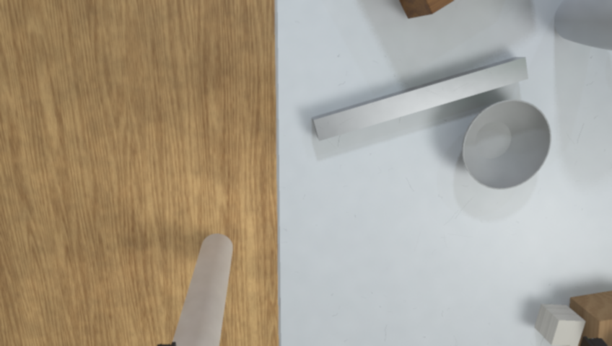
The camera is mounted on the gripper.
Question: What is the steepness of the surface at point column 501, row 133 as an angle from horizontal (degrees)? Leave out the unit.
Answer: 0

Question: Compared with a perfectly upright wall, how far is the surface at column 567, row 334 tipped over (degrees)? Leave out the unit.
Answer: 90

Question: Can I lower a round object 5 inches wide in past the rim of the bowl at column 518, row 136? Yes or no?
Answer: No.

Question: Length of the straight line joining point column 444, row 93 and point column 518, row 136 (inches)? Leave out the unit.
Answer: 4

